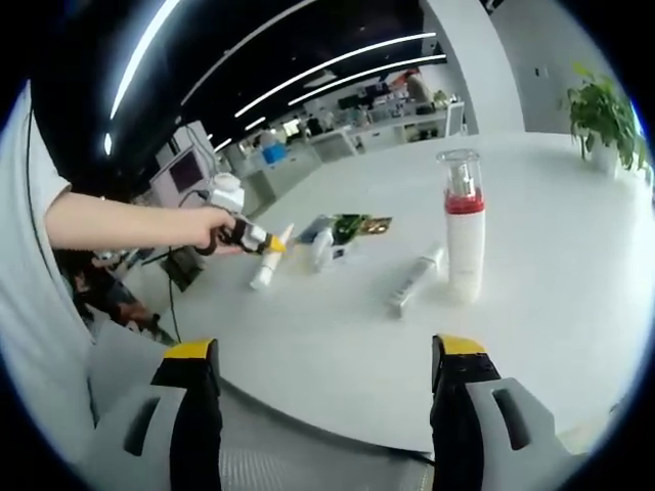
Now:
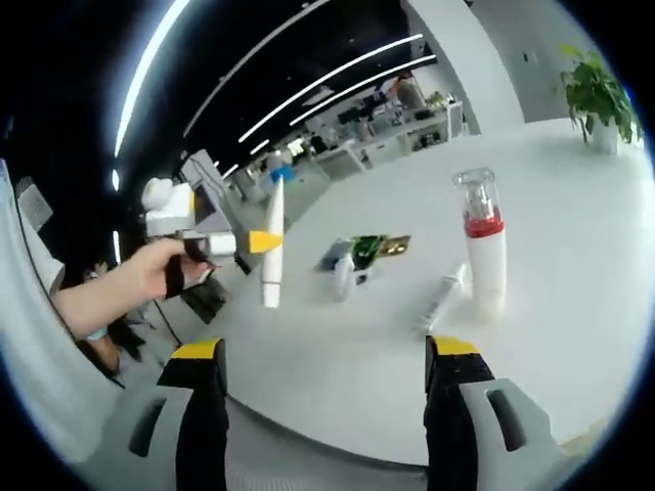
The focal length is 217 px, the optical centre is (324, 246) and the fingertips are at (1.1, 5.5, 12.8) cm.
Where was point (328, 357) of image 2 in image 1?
[301, 328]
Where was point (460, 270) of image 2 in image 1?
[437, 253]
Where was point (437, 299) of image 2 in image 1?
[412, 277]
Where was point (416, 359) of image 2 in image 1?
[387, 336]
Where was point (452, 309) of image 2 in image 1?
[427, 289]
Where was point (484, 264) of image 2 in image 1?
[461, 244]
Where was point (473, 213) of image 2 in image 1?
[454, 191]
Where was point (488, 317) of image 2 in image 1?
[462, 298]
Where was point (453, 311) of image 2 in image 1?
[428, 291]
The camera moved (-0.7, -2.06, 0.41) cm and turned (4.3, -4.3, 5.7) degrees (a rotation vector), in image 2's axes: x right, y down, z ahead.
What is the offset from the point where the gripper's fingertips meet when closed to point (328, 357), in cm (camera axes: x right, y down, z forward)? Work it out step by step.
Match in image 1: (301, 328)
Lens distortion: too large to triangulate
Depth by eye ≈ 28.2 cm
Right of the camera ≈ 0.5 cm
Down from the camera ≈ 16.0 cm
From the fingertips = (right, down, depth) - fingertips = (0.5, 16.0, 28.2) - (1.1, 5.5, 12.8) = (-0.6, 10.5, 15.4) cm
Between the fingers? no
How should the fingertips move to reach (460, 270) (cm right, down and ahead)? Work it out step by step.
Match in image 1: (437, 253)
Lens distortion: too large to triangulate
Depth by eye ≈ 25.2 cm
Right of the camera ≈ 18.4 cm
Down from the camera ≈ 3.3 cm
From the fingertips = (right, down, depth) - fingertips = (18.4, 3.3, 25.2) - (1.1, 5.5, 12.8) = (17.3, -2.2, 12.4) cm
Between the fingers? no
